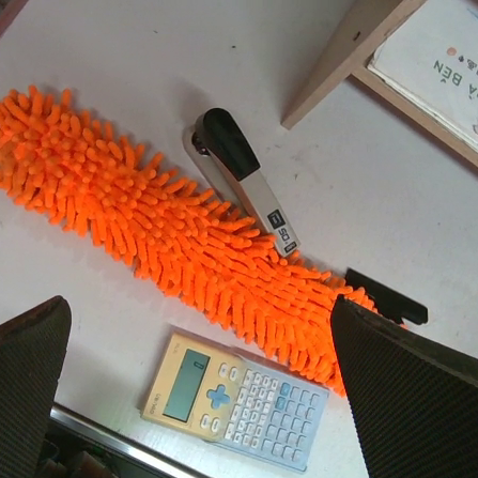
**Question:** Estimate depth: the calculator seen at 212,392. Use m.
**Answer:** ~0.367 m

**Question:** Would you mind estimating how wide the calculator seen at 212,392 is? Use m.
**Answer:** ~0.079 m

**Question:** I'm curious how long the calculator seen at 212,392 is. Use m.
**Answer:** ~0.157 m

